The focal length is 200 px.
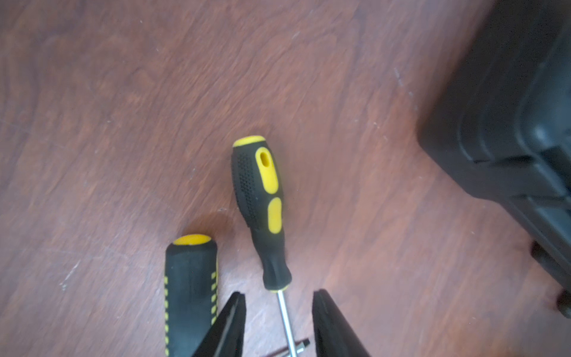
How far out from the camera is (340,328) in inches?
2.67

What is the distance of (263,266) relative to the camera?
0.390 feet

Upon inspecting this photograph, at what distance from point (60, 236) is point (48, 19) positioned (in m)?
0.10

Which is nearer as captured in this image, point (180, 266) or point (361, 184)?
point (180, 266)

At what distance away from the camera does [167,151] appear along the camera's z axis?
0.375ft

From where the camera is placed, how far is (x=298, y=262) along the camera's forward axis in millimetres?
136

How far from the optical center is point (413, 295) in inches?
6.22

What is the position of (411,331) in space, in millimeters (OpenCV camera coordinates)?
(105, 112, 161)

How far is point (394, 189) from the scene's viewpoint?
0.15m

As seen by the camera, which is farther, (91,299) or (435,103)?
(435,103)

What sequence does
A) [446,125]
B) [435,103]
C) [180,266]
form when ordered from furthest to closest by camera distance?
1. [435,103]
2. [446,125]
3. [180,266]

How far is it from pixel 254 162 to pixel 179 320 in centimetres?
8.1

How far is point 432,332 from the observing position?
16.5 cm

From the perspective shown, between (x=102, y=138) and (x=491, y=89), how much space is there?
209 millimetres

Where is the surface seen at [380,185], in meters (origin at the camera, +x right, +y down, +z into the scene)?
(0.072, 0.002, 0.144)

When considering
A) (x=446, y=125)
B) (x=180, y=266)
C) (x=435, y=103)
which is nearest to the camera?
(x=180, y=266)

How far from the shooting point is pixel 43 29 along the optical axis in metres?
0.10

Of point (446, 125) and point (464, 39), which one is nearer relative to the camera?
point (446, 125)

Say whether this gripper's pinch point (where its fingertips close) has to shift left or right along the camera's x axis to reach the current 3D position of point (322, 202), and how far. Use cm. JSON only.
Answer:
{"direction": "right", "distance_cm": 2.8}

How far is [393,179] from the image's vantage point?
146 mm

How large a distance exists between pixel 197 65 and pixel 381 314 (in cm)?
20.5

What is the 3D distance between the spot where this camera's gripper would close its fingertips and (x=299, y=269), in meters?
0.04

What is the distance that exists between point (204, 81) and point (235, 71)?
19 mm

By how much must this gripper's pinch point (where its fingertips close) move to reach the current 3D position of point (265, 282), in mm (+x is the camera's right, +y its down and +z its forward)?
(-10, 5, 25)

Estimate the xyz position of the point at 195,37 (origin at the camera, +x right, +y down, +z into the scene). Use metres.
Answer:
(-0.049, -0.078, 0.113)

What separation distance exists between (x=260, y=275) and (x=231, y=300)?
0.155ft

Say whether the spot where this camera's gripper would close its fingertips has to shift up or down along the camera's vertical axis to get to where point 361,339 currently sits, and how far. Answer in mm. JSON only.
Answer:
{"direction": "down", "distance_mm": 60}
